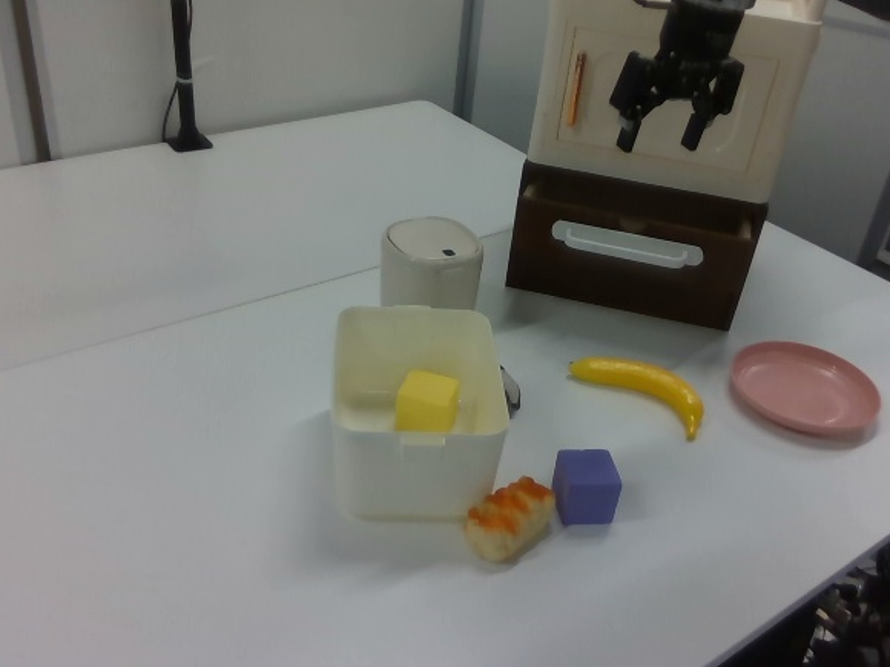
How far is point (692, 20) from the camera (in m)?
0.936
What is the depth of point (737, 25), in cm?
94.6
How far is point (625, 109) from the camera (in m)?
0.981
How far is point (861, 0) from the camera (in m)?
0.684
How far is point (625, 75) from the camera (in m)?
0.978
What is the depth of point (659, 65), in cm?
97.3
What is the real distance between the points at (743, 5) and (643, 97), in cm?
13.5
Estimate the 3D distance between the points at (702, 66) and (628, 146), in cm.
11.1
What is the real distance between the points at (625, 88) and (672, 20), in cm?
8.0
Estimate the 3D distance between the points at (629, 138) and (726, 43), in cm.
13.6
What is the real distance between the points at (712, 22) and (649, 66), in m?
0.073
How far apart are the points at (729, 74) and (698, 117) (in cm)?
5.6
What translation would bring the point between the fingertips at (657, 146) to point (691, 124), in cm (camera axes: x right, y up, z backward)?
4.0, 2.6, -1.0
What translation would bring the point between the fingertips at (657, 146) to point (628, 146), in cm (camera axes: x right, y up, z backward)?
-3.9, -0.6, 3.1
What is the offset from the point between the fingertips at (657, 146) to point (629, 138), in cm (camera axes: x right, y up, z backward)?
-3.8, 0.2, 3.4
